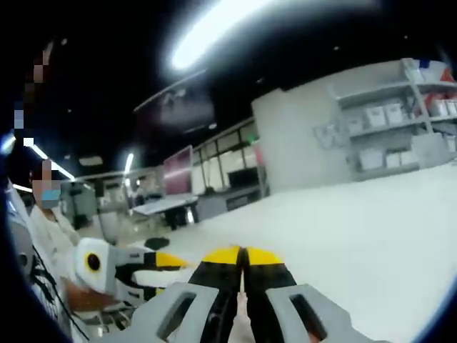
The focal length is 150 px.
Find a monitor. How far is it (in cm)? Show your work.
Location: (178, 164)
Edge pixels: (178, 152), (178, 194)
Size in the image = 194 − 152 = 42 px
Actual size ≈ 22.2 cm
Distance = focal length × actual size / size in the image = 150 × 22.2 / 42 = 79.3 cm
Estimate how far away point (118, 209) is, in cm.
319.9
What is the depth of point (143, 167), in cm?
403.6
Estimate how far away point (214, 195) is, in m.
2.605
